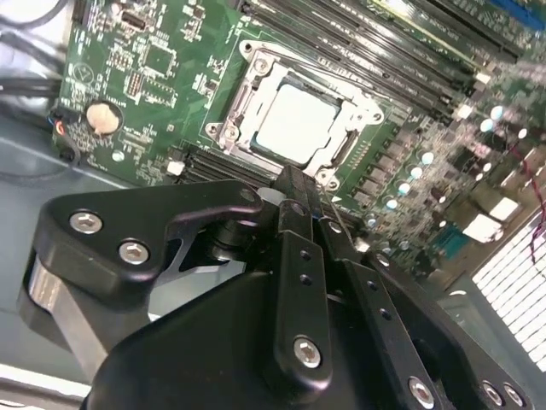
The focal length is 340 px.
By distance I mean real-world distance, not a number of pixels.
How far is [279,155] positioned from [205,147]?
52 millimetres

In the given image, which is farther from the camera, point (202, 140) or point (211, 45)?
point (202, 140)

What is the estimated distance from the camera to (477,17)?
196 mm

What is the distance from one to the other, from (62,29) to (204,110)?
0.326 ft

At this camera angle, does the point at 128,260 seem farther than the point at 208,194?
No

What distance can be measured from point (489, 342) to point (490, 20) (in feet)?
0.641

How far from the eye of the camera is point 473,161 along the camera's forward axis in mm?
231

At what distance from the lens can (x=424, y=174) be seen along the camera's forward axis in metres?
0.248

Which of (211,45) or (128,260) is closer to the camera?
(128,260)

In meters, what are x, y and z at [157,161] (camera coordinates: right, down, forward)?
(-0.081, -0.029, 0.240)

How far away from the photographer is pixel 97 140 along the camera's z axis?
0.759 ft

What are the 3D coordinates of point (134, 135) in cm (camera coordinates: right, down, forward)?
(-9.4, -4.6, 23.0)

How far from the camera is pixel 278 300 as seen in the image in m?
0.073

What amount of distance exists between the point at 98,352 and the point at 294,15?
194mm

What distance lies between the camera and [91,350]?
64 mm

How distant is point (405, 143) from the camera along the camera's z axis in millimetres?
230

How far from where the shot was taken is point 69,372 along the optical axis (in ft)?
0.404
